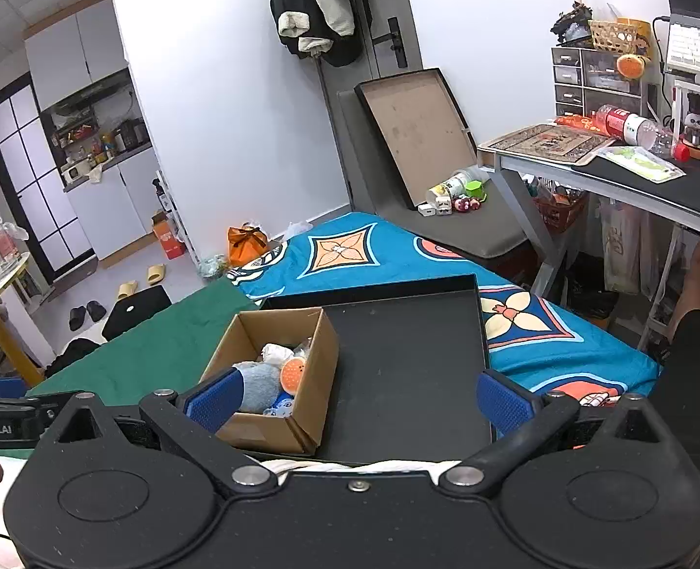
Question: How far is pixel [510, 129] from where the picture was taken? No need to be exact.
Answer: The camera is 99 centimeters from pixel [510, 129].

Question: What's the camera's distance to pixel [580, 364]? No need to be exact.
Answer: Its depth is about 44 centimeters.

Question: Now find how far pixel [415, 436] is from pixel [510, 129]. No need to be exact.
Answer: About 97 centimeters apart.

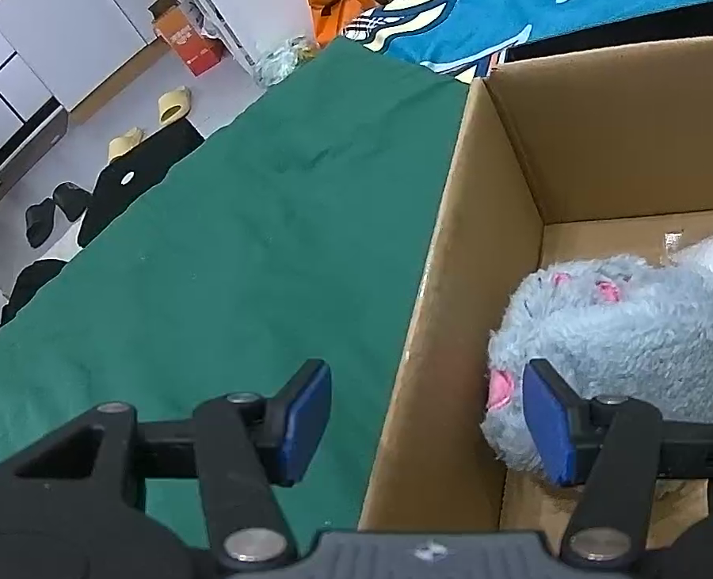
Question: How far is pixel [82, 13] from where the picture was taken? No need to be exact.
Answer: The camera is 219 centimeters from pixel [82, 13].

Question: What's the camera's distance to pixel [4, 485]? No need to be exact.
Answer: Its depth is about 7 centimeters.

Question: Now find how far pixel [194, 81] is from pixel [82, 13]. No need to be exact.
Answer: About 80 centimeters apart.

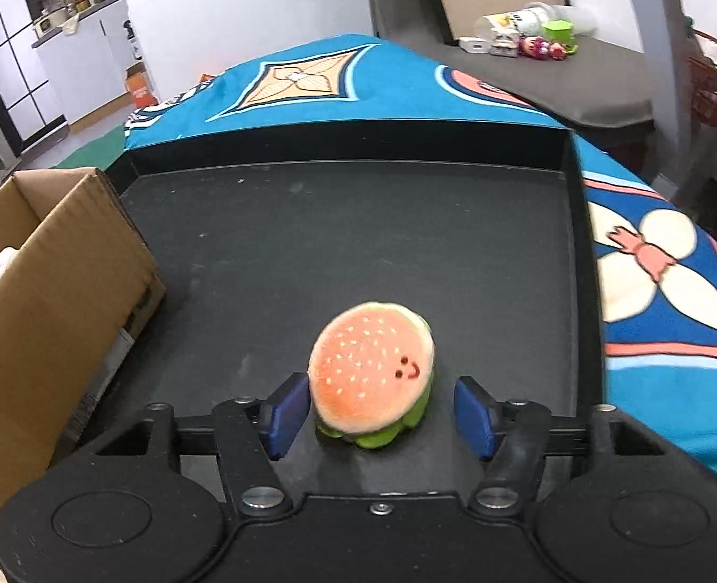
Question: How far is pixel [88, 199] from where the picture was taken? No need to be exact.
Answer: The camera is 16 centimeters from pixel [88, 199].

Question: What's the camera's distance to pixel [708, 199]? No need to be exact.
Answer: Its depth is about 46 centimeters.

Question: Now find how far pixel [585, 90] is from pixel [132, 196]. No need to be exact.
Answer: About 54 centimeters apart.

